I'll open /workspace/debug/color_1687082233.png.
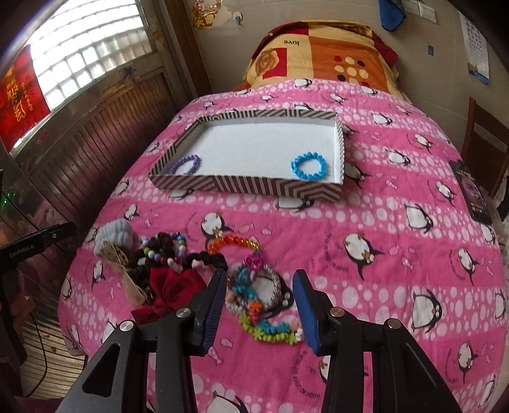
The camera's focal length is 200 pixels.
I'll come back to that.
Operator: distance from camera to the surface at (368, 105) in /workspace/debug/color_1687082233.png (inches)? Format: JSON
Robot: {"estimate_in": 14.5}
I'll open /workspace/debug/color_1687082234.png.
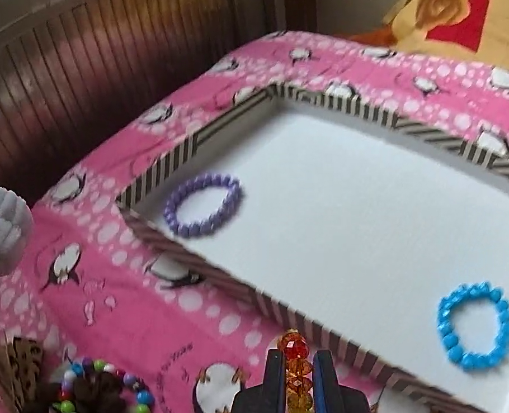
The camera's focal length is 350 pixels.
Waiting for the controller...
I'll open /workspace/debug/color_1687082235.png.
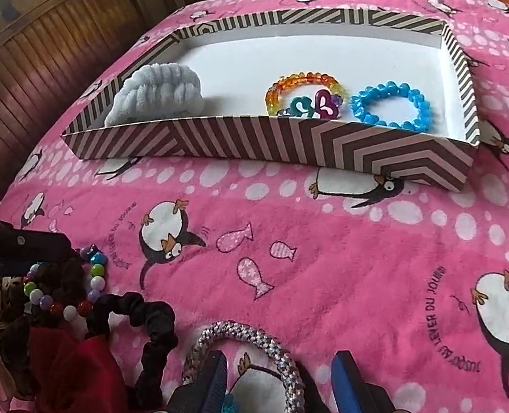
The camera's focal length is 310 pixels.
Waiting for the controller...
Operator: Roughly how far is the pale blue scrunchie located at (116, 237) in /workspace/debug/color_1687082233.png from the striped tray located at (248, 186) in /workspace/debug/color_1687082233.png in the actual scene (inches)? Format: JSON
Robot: {"estimate_in": 8.4}
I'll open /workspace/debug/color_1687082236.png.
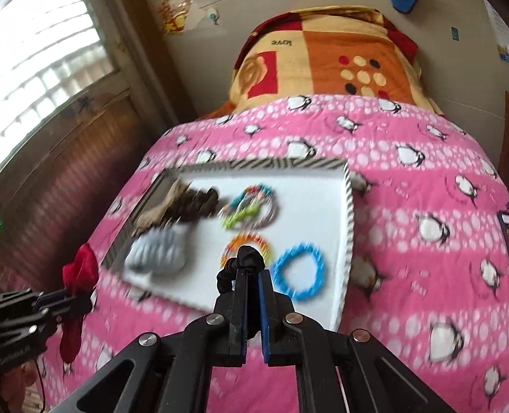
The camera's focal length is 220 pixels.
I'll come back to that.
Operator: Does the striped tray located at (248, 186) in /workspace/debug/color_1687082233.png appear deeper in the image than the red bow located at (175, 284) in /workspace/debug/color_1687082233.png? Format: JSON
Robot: {"estimate": true}
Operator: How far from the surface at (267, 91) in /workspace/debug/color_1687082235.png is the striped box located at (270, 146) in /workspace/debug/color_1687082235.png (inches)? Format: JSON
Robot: {"estimate_in": 3.8}
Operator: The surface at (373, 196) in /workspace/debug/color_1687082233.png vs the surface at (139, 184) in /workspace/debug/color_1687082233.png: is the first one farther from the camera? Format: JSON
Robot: {"estimate": false}
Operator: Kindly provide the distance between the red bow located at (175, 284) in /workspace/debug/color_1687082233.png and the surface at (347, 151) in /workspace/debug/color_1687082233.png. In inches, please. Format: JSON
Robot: {"estimate_in": 13.4}
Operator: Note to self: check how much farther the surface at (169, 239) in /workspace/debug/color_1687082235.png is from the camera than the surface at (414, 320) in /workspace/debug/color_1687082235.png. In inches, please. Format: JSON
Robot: {"estimate_in": 2.5}
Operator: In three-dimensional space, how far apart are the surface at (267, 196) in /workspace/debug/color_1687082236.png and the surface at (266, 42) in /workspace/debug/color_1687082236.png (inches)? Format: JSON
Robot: {"estimate_in": 18.9}
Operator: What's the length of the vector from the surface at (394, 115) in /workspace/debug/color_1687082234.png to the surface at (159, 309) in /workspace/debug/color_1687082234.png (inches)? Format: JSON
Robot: {"estimate_in": 10.6}
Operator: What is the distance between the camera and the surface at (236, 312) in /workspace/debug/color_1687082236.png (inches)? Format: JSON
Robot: {"estimate_in": 3.1}
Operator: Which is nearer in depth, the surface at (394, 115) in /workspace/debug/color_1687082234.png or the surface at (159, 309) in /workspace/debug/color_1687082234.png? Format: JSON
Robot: {"estimate": "surface at (159, 309) in /workspace/debug/color_1687082234.png"}
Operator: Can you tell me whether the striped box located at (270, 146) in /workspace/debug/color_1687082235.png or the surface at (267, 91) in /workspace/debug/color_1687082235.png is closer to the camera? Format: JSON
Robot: {"estimate": "striped box located at (270, 146) in /workspace/debug/color_1687082235.png"}
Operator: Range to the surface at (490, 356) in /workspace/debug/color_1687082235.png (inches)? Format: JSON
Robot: {"estimate_in": 3.6}
